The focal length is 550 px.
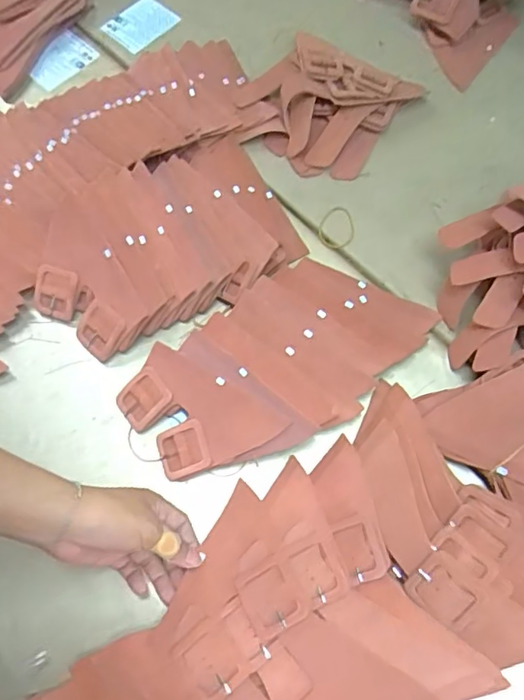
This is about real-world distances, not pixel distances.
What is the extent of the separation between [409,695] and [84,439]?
1.153 feet

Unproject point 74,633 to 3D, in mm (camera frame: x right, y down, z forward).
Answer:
(-159, 240, 469)

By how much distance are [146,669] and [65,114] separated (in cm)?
55.7

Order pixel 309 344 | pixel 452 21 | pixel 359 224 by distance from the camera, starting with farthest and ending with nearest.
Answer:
pixel 452 21 → pixel 359 224 → pixel 309 344

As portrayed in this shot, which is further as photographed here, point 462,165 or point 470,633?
point 462,165

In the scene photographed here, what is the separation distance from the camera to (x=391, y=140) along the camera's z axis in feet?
2.08

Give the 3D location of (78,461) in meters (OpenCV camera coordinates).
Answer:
(-0.175, 0.106, 0.525)

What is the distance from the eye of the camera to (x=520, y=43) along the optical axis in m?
0.69

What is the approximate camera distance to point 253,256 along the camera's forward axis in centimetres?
54.8

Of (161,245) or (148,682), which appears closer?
(148,682)

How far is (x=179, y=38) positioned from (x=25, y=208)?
31.1 centimetres

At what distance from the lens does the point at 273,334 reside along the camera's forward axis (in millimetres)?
522

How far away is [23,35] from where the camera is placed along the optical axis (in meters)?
0.71

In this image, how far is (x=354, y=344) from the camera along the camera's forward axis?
0.53 metres

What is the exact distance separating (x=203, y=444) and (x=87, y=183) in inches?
11.67

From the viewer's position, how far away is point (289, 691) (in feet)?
1.37

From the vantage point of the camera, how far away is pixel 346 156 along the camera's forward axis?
0.62m

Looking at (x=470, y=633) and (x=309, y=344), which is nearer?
(x=470, y=633)

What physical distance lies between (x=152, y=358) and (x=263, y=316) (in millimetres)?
115

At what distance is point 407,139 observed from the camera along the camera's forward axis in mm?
634

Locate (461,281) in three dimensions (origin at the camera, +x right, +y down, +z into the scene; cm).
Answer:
(18.7, -6.4, 51.7)

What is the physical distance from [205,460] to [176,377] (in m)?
0.09

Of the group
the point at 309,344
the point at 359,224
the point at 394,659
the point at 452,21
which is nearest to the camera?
the point at 394,659
